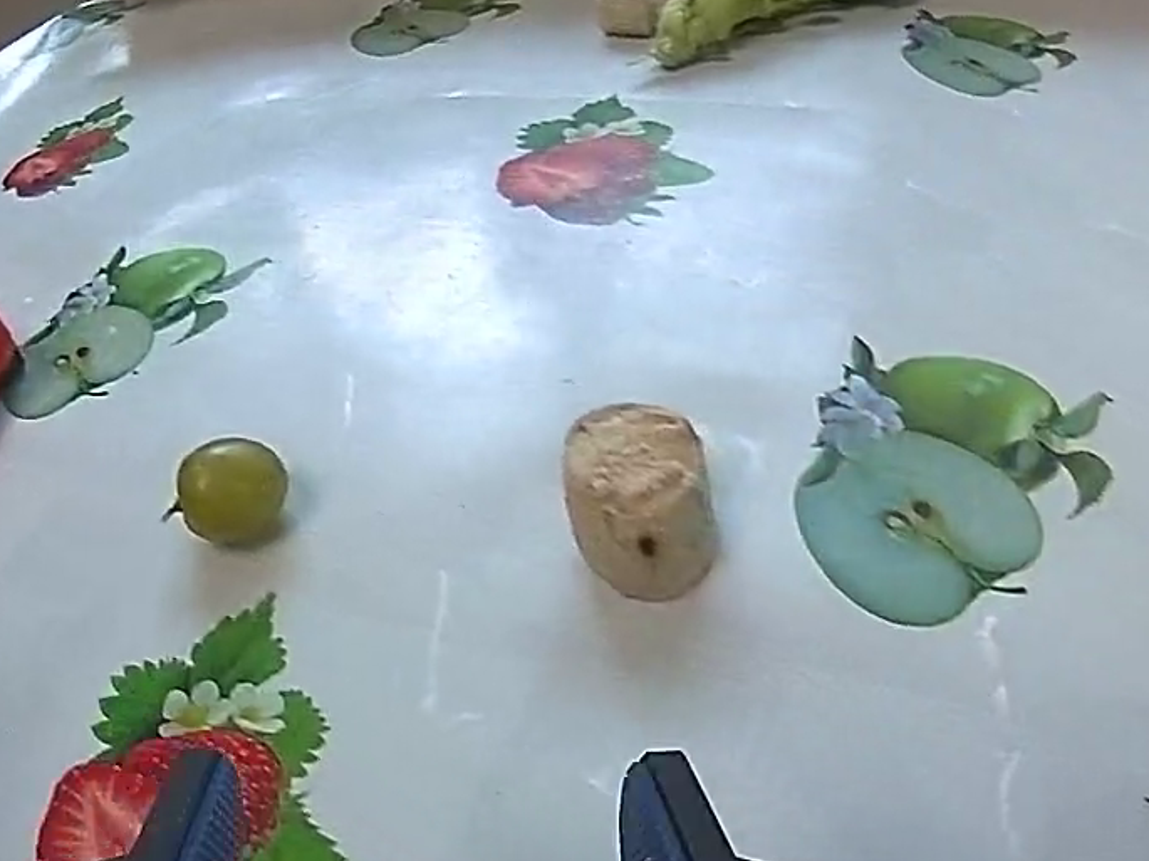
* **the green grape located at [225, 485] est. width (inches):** 1
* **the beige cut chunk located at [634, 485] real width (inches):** 1
